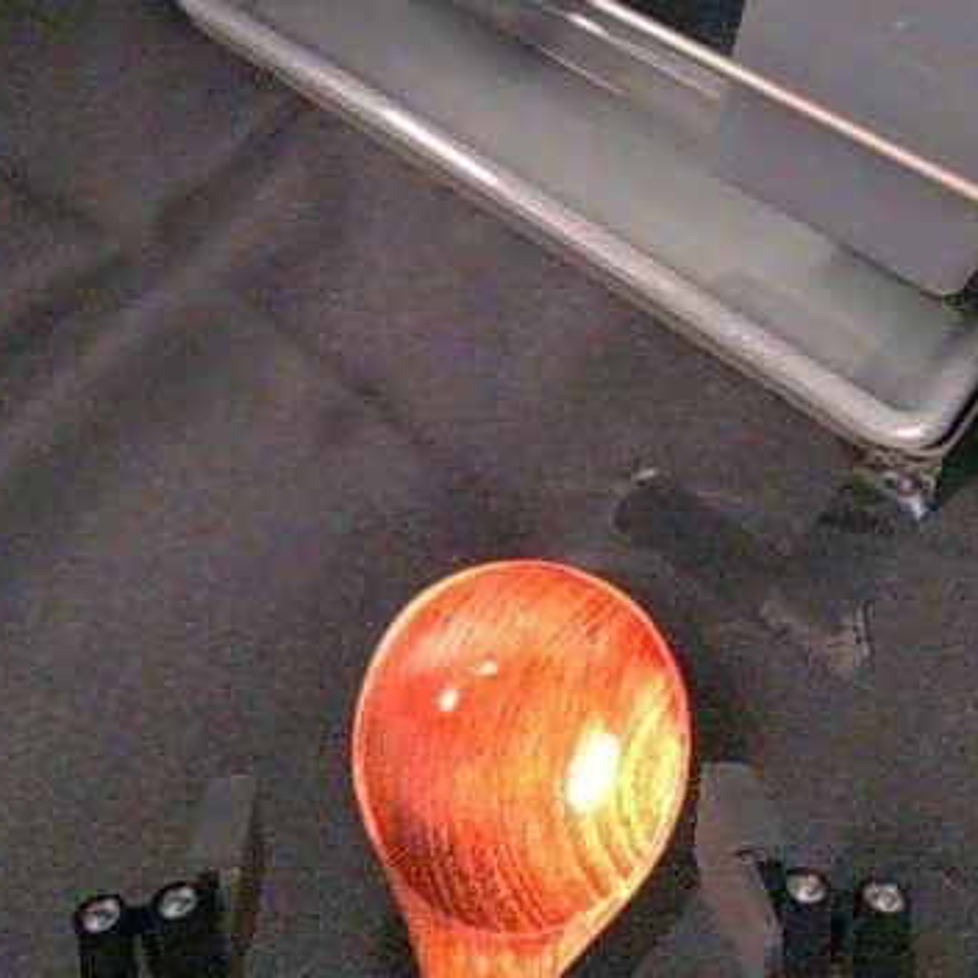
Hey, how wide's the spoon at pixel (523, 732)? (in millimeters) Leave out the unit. 60
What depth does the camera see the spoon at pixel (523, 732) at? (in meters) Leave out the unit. 0.199
